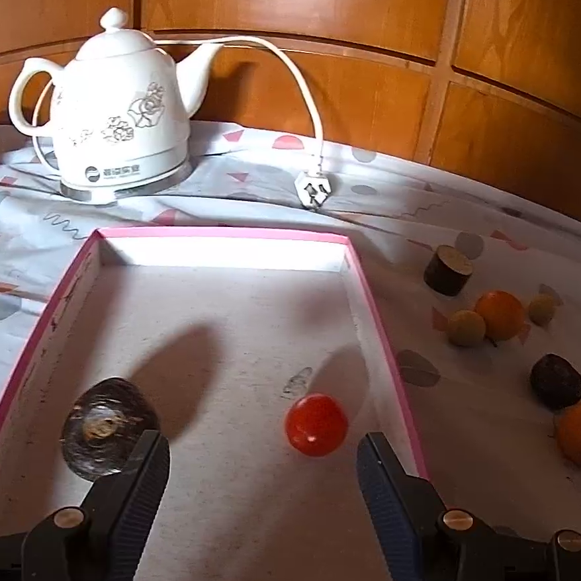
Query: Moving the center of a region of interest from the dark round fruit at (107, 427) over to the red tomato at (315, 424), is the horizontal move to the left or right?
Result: right
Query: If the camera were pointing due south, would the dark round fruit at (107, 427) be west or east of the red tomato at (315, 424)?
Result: east
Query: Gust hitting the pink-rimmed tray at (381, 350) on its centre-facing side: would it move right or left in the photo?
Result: right
